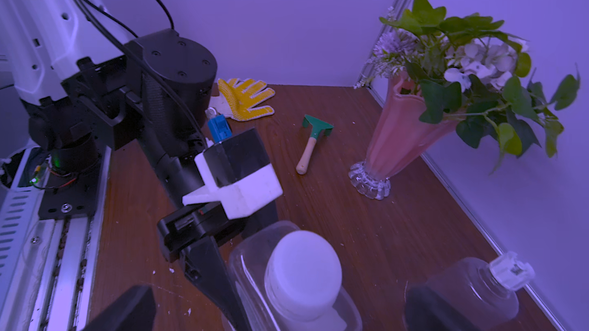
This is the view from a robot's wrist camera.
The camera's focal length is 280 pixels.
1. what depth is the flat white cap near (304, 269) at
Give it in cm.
Somewhere near 13.9 cm.
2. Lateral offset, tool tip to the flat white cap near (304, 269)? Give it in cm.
Roughly 1.8 cm to the right for the flat white cap near (304, 269).
